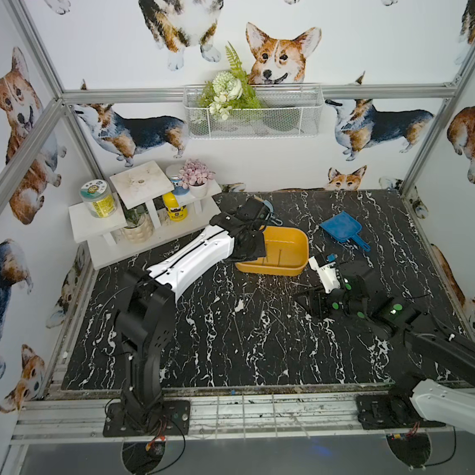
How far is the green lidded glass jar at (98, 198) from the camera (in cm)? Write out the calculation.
Edges: (89, 179), (108, 217)
Actual size ≈ 12.3 cm
Apparent size = √((108 - 89)² + (217 - 179)²) = 42 px
Focal length ≈ 310 px
Depth = focal length × actual size / apparent size = 310 × 12.3 / 42 = 90.8 cm
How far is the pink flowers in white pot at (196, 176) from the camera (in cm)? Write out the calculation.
Edges: (187, 189), (205, 164)
Actual size ≈ 9.4 cm
Apparent size = √((205 - 187)² + (189 - 164)²) = 31 px
Depth = focal length × actual size / apparent size = 310 × 9.4 / 31 = 94.0 cm
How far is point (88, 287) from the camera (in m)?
1.012
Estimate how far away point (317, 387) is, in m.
0.811
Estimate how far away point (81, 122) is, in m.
1.023
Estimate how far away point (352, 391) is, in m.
0.806
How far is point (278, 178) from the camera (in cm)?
123.9
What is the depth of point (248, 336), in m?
0.881
